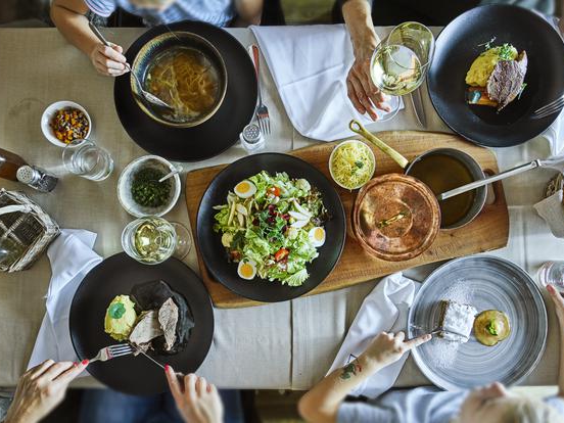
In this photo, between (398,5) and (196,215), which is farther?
(398,5)

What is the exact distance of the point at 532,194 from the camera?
131 centimetres

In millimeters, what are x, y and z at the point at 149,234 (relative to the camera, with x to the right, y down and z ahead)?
(-349, 61, 1215)

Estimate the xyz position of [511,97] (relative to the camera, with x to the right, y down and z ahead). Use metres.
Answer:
(0.61, -0.30, 1.24)

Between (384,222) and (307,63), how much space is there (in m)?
0.50

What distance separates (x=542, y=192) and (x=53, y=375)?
141cm

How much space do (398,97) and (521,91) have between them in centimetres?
33

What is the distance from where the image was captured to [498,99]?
124 cm

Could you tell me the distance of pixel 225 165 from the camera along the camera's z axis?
1.28 m

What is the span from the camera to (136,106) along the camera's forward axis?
1.25m

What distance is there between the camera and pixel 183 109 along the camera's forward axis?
48.3 inches

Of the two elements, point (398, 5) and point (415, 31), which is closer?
point (415, 31)

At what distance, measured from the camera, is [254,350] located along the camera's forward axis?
4.16 ft

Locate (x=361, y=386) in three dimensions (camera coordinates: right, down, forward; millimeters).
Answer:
(213, 473, 1255)

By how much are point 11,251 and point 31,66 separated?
52 centimetres

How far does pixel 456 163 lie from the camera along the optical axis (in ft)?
4.09

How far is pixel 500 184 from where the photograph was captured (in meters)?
1.28

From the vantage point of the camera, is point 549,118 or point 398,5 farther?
point 398,5

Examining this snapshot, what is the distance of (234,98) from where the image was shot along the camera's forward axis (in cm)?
127

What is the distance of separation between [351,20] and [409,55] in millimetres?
190

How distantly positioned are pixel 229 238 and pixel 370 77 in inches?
22.1
